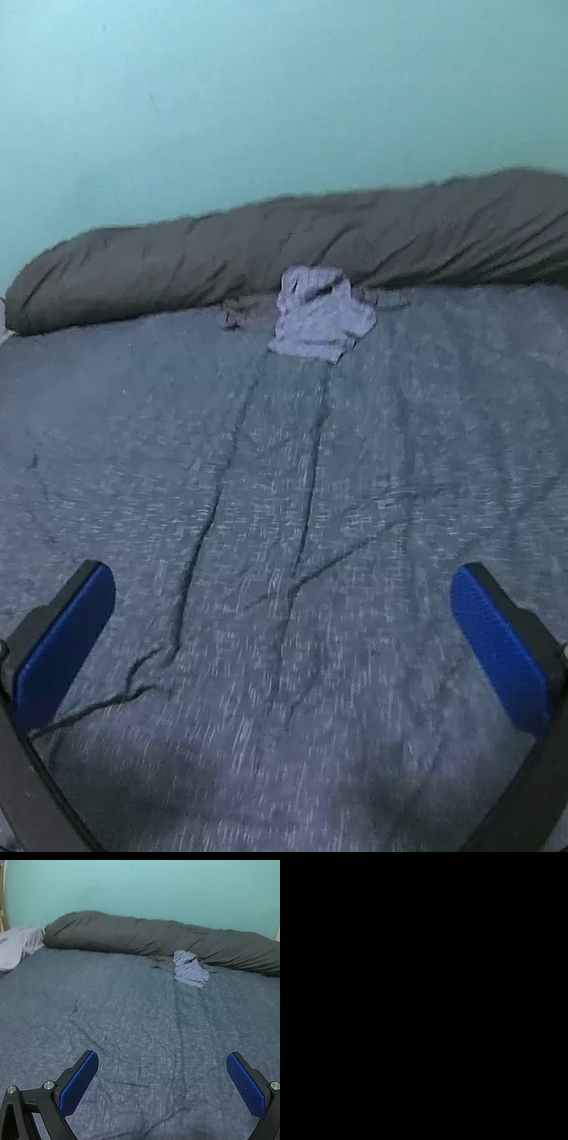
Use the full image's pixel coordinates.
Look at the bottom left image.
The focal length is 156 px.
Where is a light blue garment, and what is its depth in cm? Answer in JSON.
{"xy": [190, 970], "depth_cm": 73.5}
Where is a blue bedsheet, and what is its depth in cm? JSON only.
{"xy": [136, 1015], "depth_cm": 48.7}
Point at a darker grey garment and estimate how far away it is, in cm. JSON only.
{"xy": [161, 962], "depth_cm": 78.1}
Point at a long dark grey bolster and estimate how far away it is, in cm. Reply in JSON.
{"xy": [168, 938], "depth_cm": 81.8}
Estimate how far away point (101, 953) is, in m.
0.80
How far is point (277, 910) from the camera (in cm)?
82.4
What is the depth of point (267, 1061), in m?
0.39
